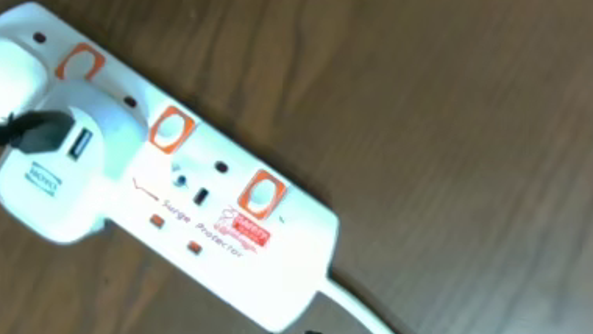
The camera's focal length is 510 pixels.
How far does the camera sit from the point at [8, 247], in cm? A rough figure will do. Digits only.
27
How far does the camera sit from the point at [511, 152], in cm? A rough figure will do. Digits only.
26
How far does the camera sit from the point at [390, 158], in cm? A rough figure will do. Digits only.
26
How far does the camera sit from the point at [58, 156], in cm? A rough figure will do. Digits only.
21
